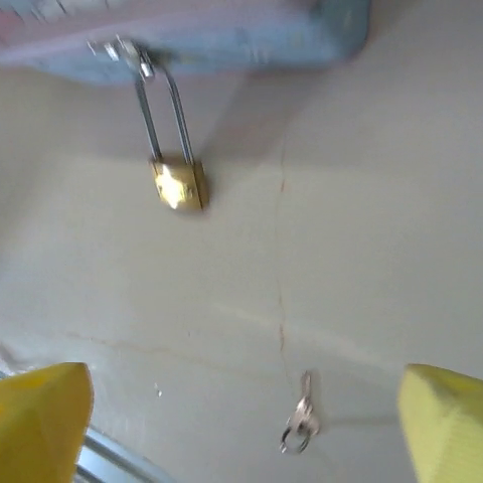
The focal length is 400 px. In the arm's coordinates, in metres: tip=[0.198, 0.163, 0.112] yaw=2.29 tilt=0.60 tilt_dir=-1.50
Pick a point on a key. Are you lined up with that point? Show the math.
Key: pixel (299, 425)
Spot straight below the gripper: (350, 291)
Error right in the image ≈ -0.024 m
Error up in the image ≈ -0.073 m
Image right, in the arm's axes = (cos(yaw), sin(yaw)) = (cos(2.29), sin(2.29)) = (-0.659, 0.752)
Image up, in the arm's axes = (-sin(yaw), cos(yaw)) = (-0.752, -0.659)
Move = error right × image right + error up × image up = -0.024 × (-0.659, 0.752) + (-0.073) × (-0.752, -0.659) = (0.071, 0.030) m
Target = tip + move = (0.198, 0.163) + (0.071, 0.030) = (0.269, 0.193) m
Distance to move = √(0.071² + 0.030²) = 0.077 m
Lined up (within 0.02 m)? 0.077 ≥ 0.02, so no
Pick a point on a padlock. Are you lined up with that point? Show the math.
Padlock: pixel (179, 184)
Spot straight below the gripper: (350, 291)
Error right in the image ≈ -0.084 m
Error up in the image ≈ 0.050 m
Image right, in the arm's axes = (cos(yaw), sin(yaw)) = (cos(2.29), sin(2.29)) = (-0.659, 0.752)
Image up, in the arm's axes = (-sin(yaw), cos(yaw)) = (-0.752, -0.659)
Move = error right × image right + error up × image up = -0.084 × (-0.659, 0.752) + 0.050 × (-0.752, -0.659) = (0.018, -0.096) m
Target = tip + move = (0.198, 0.163) + (0.018, -0.096) = (0.216, 0.067) m
Distance to move = √(0.018² + (-0.096)²) = 0.098 m
Lined up (within 0.02 m)? 0.098 ≥ 0.02, so no
